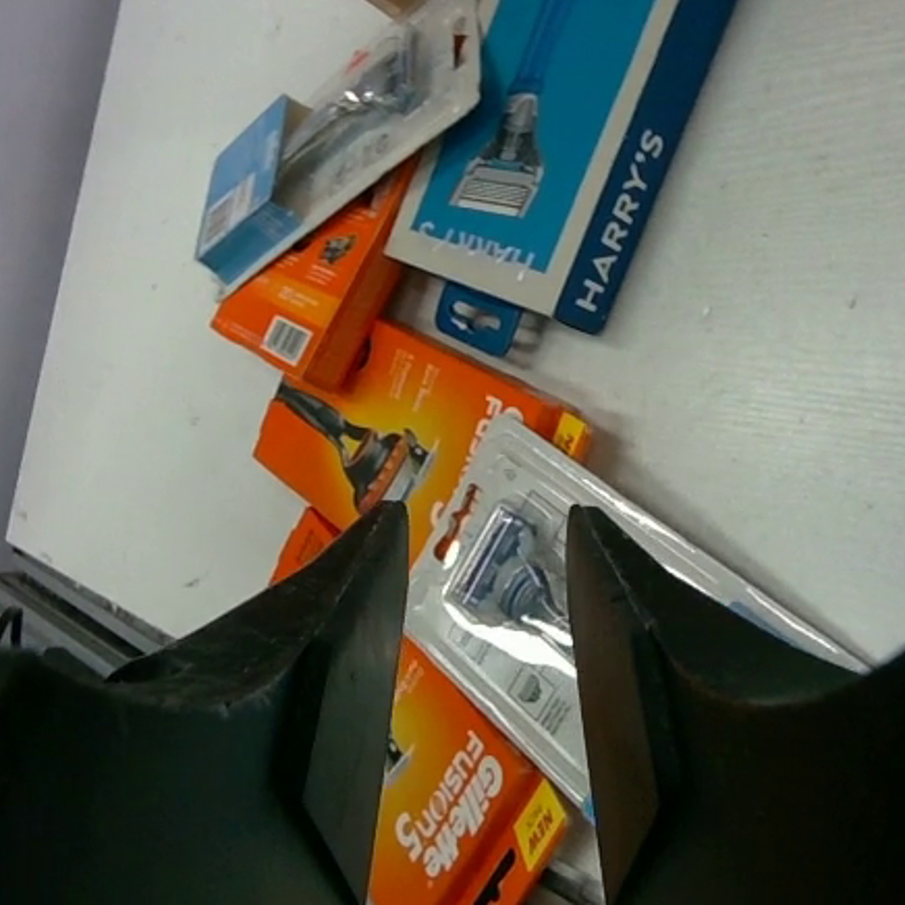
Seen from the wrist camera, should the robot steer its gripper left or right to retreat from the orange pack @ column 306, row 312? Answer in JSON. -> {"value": "right"}
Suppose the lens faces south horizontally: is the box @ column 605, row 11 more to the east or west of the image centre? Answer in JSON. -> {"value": "west"}
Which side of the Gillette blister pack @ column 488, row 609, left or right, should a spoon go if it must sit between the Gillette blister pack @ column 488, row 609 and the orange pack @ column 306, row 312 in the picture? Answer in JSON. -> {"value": "left"}
